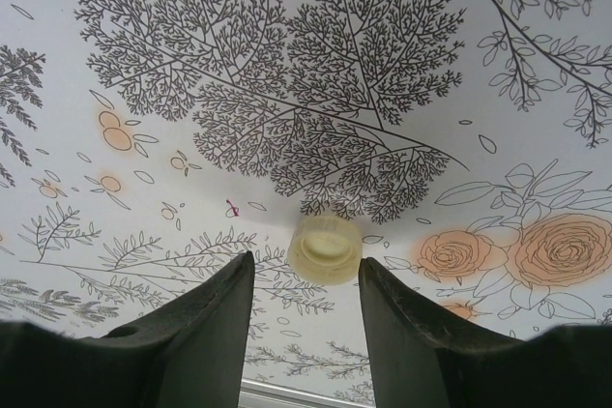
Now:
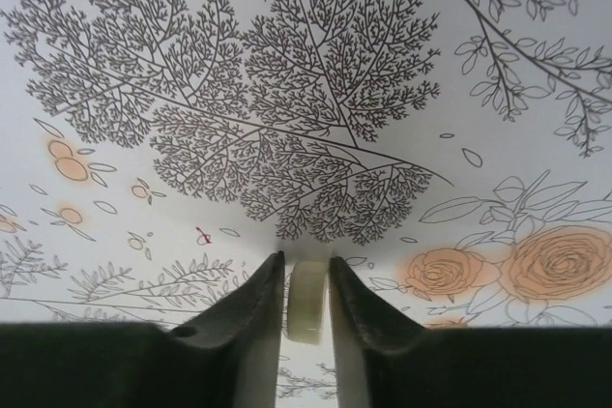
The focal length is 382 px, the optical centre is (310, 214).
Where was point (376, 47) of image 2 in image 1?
[407, 38]
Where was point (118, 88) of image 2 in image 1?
[170, 64]
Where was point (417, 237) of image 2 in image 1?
[431, 218]
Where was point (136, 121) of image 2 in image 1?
[183, 96]
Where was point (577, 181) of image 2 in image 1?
[583, 170]
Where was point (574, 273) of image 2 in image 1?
[576, 260]
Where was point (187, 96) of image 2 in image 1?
[231, 74]
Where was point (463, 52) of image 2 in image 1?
[485, 45]
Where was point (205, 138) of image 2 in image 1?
[244, 115]
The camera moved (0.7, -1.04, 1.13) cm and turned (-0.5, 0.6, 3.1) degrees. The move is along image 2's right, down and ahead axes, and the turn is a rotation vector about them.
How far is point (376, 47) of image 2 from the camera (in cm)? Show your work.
In image 1: (407, 38)
Lens distortion: small
Corrected for the turn = (407, 38) rotated by (0.5, -0.6, -3.1) degrees = (393, 29)
Shift in y = 29 - 47 = -18 px
Pixels from centre = 29 - 214 = -185 px
Depth = (focal length * move down - pixels from centre * move ahead) / shift = (382 * (-1.04) - (-185) * 1.13) / (-18) = (-397.28 - (-209.05)) / (-18) = -188.23 / (-18) = 10.5 cm
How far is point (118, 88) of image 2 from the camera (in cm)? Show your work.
In image 1: (170, 64)
Lens distortion: small
Corrected for the turn = (170, 64) rotated by (0.5, -0.6, -3.1) degrees = (157, 67)
Shift in x = 157 - 118 = 39 px
Pixels from centre = 157 - 310 = -153 px
Depth = (focal length * move right - pixels from centre * move ahead) / shift = (382 * 0.7 - (-153) * 1.13) / 39 = (267.4 - (-172.89)) / 39 = 440.29 / 39 = 11.3 cm
